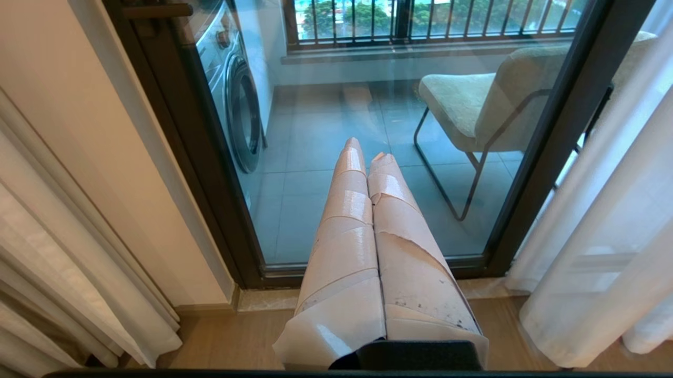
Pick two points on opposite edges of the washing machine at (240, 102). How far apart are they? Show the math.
Physical size ≈ 10.6 cm
Edges: (216, 108), (257, 98)
Apparent size = √((257 - 216)² + (108 - 98)²) = 42 px
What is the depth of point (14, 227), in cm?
68.4
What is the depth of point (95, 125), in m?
0.696
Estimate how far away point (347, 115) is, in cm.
86.0
